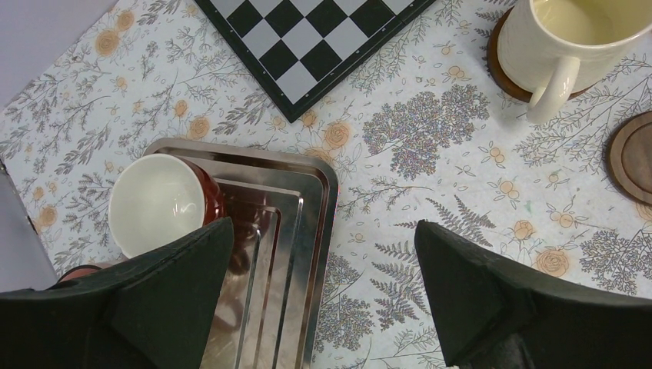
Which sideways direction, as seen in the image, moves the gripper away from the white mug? left
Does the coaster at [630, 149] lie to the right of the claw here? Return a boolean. true
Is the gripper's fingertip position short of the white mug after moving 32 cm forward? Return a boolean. false
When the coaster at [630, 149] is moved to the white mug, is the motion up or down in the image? up
